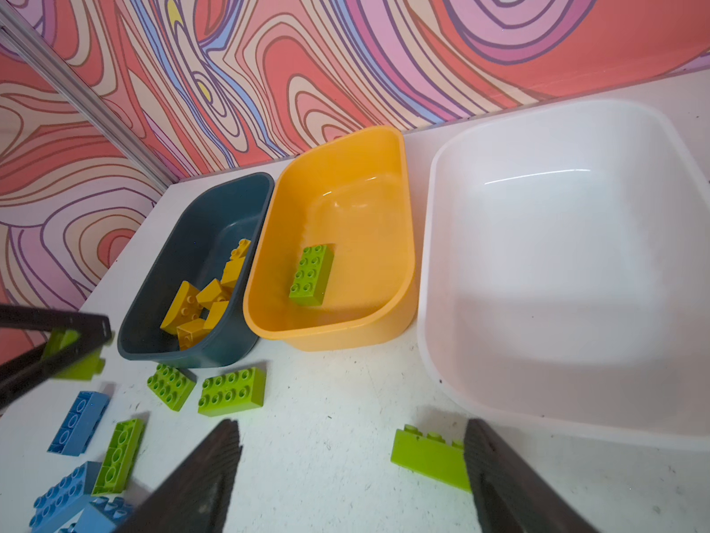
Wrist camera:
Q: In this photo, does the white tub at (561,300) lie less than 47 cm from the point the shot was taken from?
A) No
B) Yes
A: B
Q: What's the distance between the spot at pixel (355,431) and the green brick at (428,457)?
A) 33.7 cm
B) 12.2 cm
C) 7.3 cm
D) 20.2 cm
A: C
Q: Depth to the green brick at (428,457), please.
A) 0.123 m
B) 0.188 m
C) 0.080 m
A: B
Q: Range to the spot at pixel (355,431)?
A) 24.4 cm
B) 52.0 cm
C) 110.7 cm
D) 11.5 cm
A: A
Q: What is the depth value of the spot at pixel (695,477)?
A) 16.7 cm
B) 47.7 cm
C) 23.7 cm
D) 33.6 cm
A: A
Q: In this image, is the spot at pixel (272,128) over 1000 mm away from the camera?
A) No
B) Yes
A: A
